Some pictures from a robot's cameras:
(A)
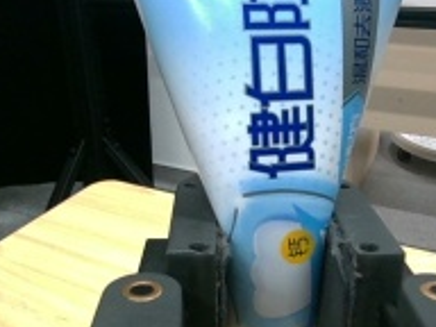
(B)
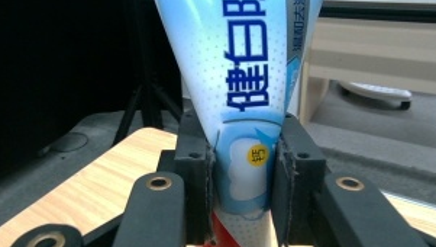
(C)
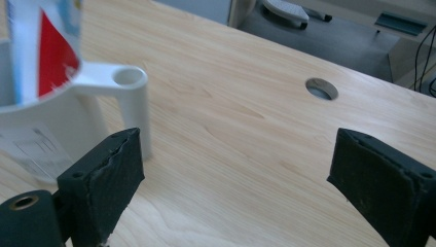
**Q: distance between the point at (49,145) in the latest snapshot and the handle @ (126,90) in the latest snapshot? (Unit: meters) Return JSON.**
{"result_m": 0.06}

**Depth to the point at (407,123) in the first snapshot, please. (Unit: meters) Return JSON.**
{"result_m": 1.48}

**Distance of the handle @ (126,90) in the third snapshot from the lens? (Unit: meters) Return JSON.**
{"result_m": 0.14}

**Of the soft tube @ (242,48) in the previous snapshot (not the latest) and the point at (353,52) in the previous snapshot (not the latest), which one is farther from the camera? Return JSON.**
{"result": "point at (353,52) in the previous snapshot (not the latest)"}

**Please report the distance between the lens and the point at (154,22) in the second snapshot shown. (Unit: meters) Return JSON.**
{"result_m": 1.49}

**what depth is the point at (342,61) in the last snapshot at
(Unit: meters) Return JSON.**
{"result_m": 1.63}

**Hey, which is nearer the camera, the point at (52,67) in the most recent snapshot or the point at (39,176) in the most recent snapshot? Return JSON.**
{"result": "point at (52,67) in the most recent snapshot"}

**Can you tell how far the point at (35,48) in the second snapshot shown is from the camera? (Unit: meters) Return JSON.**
{"result_m": 1.23}

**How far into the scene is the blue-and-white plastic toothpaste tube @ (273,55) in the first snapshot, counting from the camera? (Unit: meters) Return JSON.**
{"result_m": 0.08}

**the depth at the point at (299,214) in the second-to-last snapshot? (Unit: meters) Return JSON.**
{"result_m": 0.08}

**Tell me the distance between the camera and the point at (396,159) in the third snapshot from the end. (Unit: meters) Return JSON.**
{"result_m": 2.12}

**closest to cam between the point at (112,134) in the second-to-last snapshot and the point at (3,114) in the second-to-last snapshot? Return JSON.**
{"result": "point at (3,114) in the second-to-last snapshot"}

